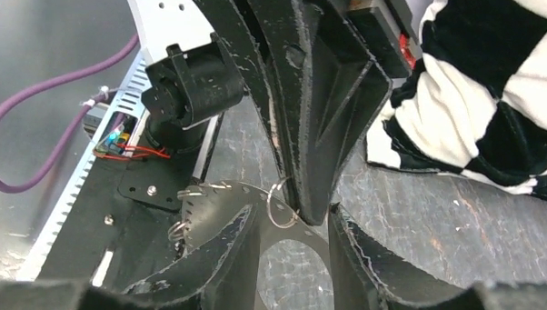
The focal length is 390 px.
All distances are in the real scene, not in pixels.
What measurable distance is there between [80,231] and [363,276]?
38.3cm

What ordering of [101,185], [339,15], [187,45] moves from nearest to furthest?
[339,15], [187,45], [101,185]

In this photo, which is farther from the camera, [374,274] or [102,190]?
[102,190]

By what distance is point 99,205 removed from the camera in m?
0.414

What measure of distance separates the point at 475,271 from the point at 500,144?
0.185 meters

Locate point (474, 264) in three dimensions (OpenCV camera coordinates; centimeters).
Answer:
(28.9, 15.6, 54.0)

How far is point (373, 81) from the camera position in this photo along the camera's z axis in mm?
187

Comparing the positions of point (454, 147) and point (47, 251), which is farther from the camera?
point (454, 147)

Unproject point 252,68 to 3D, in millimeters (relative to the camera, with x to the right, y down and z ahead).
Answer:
(-9, -36, 167)

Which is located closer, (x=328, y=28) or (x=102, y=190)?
(x=328, y=28)

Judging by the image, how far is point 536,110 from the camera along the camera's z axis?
0.492 m

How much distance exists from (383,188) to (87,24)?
465 mm

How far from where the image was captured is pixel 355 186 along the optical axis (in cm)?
54.6

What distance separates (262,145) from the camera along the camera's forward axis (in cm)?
53.2

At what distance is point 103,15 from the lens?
559mm

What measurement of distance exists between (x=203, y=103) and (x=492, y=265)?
47.4 centimetres

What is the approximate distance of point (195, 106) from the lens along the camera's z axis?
36.8 centimetres

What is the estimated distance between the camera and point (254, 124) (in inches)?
21.57

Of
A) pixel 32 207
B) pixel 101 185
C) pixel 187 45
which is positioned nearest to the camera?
pixel 187 45

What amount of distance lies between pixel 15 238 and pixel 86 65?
0.231 m

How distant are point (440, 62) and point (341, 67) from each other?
42.6 centimetres

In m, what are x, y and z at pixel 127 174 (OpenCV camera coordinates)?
(-0.158, 0.021, 0.439)

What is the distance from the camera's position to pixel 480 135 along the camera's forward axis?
53.8cm
